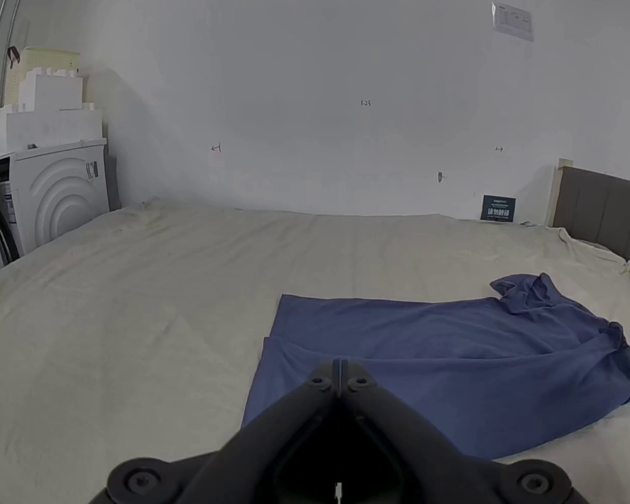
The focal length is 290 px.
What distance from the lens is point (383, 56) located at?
959 millimetres

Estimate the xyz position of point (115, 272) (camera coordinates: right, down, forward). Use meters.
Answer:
(-0.475, 0.053, 0.584)

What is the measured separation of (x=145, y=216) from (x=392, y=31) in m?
1.228

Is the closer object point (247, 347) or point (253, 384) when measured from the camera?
point (253, 384)

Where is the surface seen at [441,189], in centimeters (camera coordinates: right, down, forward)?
(53.6, -26.5, 112.8)

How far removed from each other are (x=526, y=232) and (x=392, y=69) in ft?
2.787

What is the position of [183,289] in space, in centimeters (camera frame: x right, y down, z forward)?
(-26.7, 7.7, 54.4)

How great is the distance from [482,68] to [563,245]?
0.799 metres

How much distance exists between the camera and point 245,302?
514 millimetres

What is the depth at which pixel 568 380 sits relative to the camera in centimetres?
28.2

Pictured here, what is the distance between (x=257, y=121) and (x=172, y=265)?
0.758 metres

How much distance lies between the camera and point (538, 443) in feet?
0.711

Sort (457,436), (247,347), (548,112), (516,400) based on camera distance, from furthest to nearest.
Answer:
(548,112), (247,347), (516,400), (457,436)

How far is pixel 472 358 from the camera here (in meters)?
0.361

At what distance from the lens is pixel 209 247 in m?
0.751

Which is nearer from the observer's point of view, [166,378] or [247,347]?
[166,378]

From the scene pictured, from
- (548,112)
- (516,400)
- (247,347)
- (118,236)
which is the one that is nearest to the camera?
(516,400)

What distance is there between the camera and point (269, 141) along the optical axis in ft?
3.764

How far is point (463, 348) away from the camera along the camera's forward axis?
383mm

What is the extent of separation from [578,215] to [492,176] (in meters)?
0.421

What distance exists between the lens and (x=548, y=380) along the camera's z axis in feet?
0.965

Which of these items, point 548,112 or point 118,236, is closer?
point 118,236

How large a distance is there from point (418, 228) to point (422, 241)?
5.18 inches
